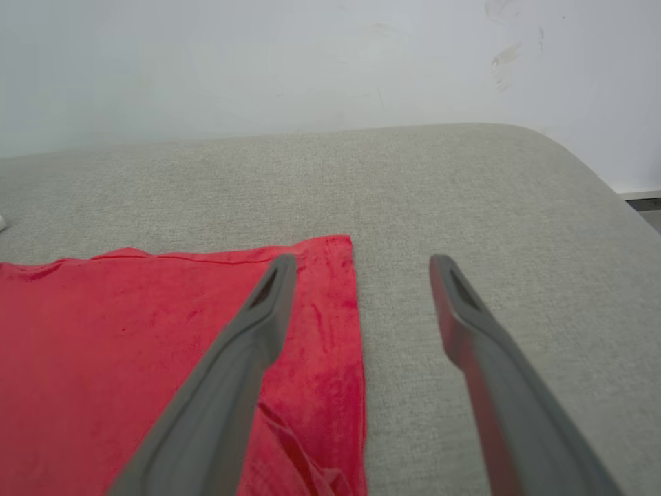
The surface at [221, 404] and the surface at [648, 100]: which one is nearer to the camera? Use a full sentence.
The nearer to the camera, of the surface at [221, 404] and the surface at [648, 100], is the surface at [221, 404].

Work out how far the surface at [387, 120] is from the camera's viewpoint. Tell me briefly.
The surface at [387, 120] sits 57.5 centimetres from the camera.

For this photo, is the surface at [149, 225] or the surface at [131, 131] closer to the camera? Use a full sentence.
Of the two, the surface at [149, 225] and the surface at [131, 131], the one nearest the camera is the surface at [149, 225].

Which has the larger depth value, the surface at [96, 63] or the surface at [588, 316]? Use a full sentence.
Of the surface at [96, 63] and the surface at [588, 316], the more distant from the viewpoint is the surface at [96, 63].

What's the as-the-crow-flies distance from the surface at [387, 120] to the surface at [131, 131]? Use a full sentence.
A straight line from the surface at [387, 120] to the surface at [131, 131] would be 42.8 centimetres long.

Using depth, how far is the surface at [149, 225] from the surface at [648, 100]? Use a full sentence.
In the real scene, the surface at [149, 225] and the surface at [648, 100] are separated by 83.5 centimetres, point to point.

